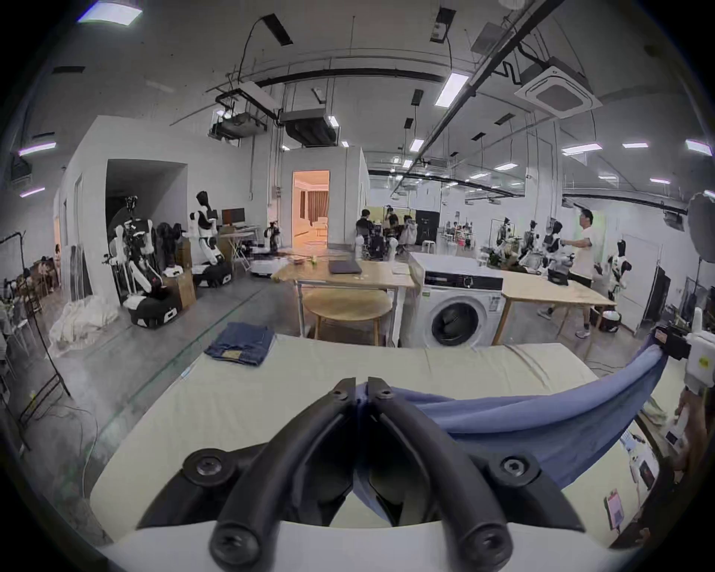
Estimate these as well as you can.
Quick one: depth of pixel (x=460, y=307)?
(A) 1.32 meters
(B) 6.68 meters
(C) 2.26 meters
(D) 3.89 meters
(A)

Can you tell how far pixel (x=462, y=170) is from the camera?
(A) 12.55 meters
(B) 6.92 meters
(B)

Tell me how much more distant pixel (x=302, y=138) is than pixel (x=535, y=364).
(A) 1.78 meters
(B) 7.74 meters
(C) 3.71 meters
(C)

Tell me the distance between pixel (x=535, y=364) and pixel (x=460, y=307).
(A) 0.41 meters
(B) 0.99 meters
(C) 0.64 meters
(C)

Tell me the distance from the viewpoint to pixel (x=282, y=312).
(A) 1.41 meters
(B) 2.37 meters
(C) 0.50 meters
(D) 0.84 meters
(B)

